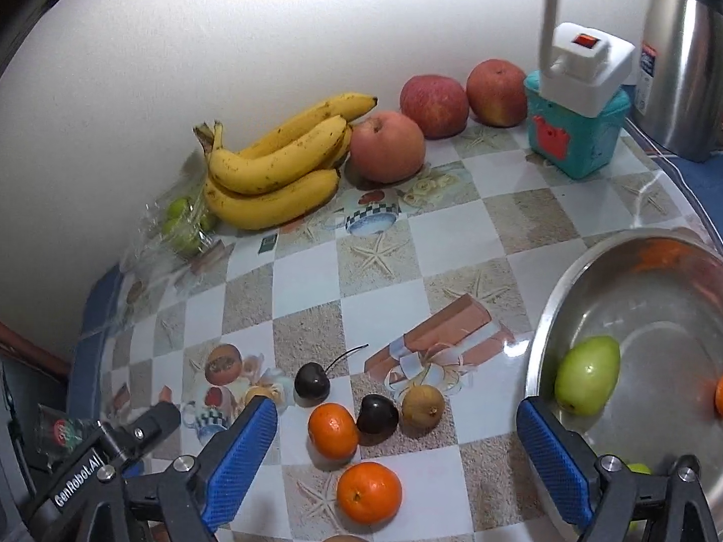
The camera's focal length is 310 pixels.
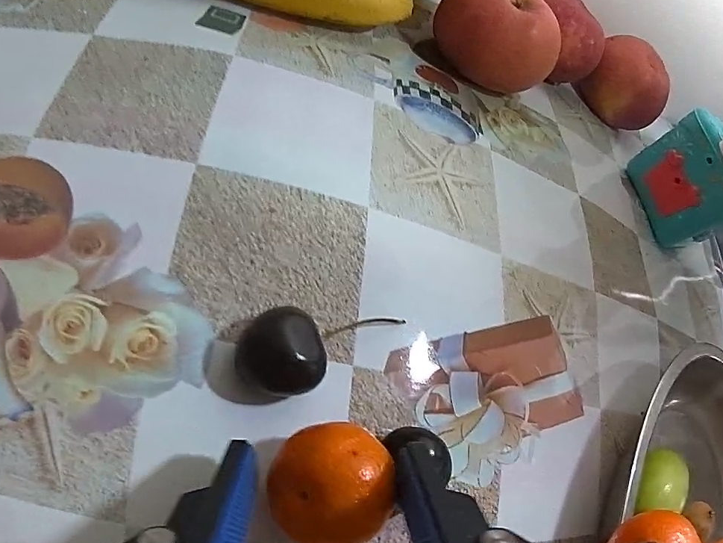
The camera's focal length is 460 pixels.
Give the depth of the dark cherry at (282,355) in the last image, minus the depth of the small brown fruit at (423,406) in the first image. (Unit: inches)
-1.8
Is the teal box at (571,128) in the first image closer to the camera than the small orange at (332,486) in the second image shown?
No.
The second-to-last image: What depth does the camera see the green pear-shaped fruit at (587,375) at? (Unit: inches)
5.7
